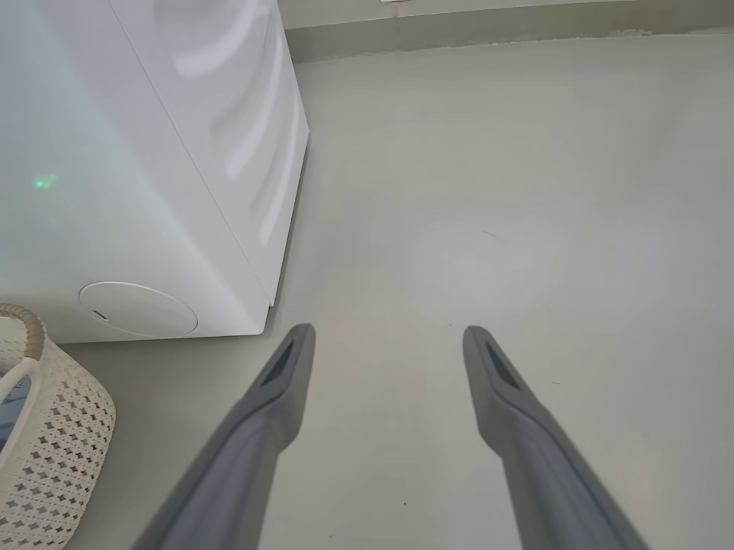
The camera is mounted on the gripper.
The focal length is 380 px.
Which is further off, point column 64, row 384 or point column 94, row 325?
It would be point column 94, row 325.
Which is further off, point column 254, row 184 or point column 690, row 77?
It would be point column 690, row 77.
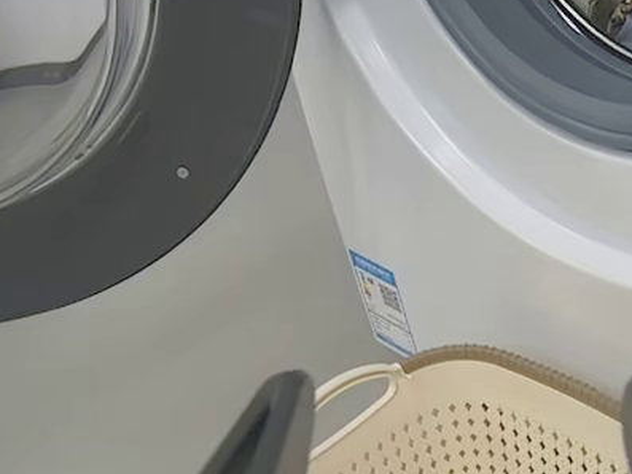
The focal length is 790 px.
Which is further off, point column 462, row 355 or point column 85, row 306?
It would be point column 85, row 306.
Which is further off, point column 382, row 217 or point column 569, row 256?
It would be point column 382, row 217.
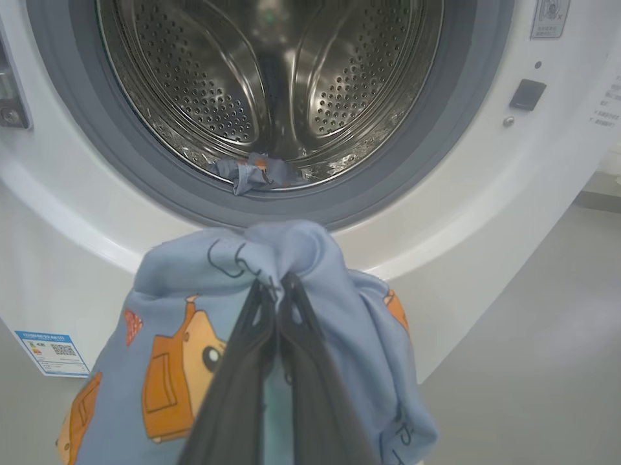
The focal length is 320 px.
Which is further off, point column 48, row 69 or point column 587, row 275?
It would be point column 587, row 275.
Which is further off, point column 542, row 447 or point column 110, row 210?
It would be point column 542, row 447.
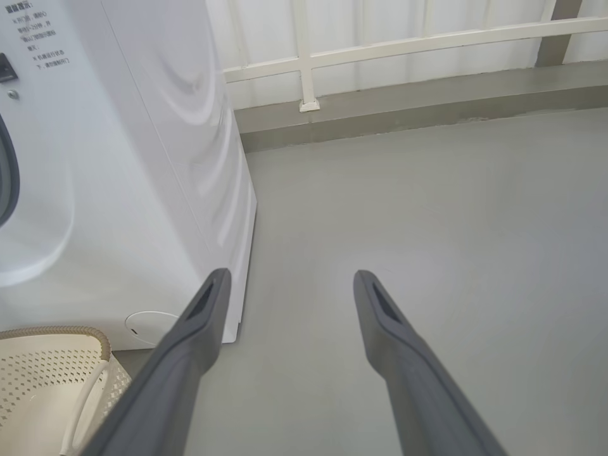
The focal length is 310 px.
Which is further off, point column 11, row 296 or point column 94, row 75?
It would be point column 11, row 296.
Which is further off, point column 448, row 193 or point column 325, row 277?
It would be point column 448, row 193.
